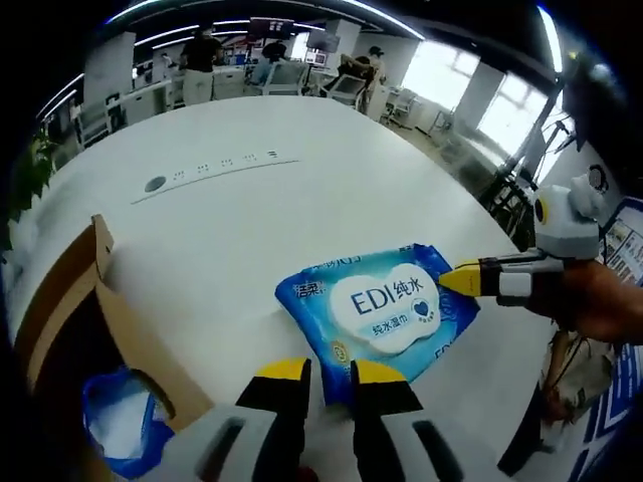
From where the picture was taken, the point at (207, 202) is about 9.3 inches away.
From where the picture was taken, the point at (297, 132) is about 16.6 inches away.
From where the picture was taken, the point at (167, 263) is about 6.9 inches away.
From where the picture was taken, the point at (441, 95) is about 106.2 inches away.
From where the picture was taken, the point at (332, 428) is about 5.2 inches away.
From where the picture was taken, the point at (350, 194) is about 12.2 inches away.
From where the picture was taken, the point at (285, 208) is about 10.2 inches away.
